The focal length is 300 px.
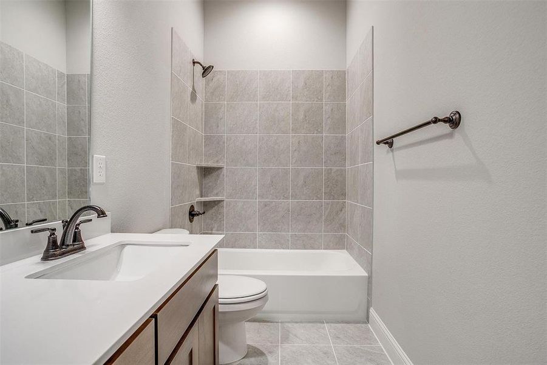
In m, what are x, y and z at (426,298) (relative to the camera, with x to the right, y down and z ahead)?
(0.65, 0.49, 1.28)

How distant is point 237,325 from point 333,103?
2.09 metres

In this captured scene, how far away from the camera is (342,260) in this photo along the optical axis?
8.68ft

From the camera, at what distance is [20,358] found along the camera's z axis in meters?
0.41

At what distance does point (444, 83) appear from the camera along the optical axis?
1.16 metres

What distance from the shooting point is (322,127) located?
9.39 feet

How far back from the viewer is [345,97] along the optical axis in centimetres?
287

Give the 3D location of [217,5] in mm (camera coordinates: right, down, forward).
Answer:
(-537, -1702, 2896)

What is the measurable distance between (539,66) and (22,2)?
1.45 meters

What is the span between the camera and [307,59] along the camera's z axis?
288 centimetres

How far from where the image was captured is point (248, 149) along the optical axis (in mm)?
2887

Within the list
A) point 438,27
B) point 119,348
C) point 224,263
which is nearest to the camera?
point 119,348

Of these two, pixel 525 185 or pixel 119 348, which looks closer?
pixel 119 348

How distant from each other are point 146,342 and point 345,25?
3062 millimetres

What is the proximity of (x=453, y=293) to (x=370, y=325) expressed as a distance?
1.19 meters

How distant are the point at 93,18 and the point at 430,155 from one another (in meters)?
1.53

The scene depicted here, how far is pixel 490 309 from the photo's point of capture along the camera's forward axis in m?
0.90

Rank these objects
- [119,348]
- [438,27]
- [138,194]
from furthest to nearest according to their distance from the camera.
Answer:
[138,194], [438,27], [119,348]

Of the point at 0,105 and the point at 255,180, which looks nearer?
the point at 0,105

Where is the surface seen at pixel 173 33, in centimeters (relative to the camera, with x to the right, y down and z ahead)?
(-71, -106, 214)

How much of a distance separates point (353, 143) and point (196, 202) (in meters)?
1.46

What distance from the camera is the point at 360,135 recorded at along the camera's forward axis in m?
2.36

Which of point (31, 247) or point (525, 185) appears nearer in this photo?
point (525, 185)
